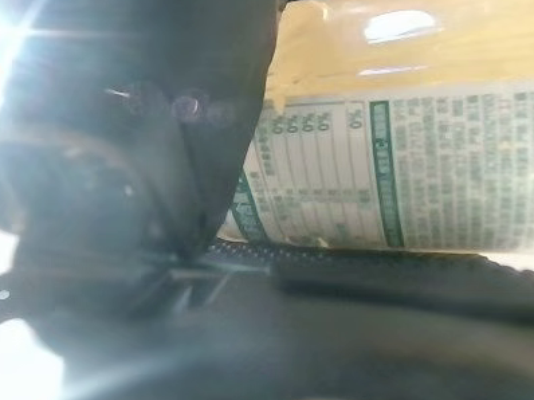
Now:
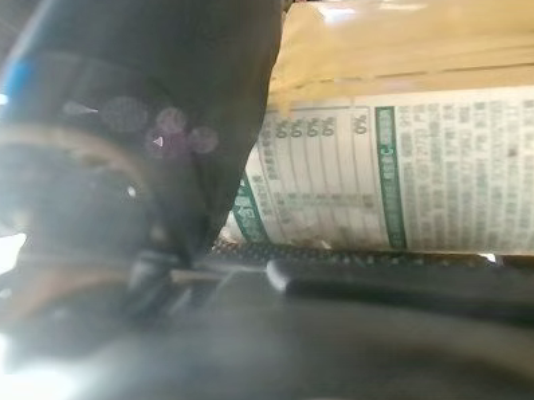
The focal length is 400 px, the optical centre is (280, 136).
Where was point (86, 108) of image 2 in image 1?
moved
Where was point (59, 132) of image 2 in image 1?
moved
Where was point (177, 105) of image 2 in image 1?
moved
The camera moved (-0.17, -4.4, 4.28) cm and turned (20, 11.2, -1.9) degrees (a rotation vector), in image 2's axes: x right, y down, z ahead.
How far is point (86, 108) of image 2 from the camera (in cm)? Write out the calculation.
In image 1: it moved, so can't triangulate
Depth by eye: about 4.6 cm
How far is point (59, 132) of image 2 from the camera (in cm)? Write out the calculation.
In image 1: it moved, so can't triangulate
Depth by eye: about 4.5 cm
